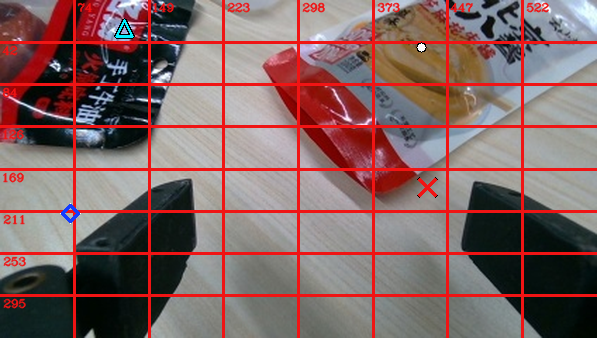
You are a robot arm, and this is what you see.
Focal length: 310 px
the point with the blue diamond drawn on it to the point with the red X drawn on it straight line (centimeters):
15.0
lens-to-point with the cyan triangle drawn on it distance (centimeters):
17.1
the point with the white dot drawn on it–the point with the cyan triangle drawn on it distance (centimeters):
15.9
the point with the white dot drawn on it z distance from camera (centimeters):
14.1
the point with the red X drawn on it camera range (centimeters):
12.5
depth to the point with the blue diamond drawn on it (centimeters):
12.9
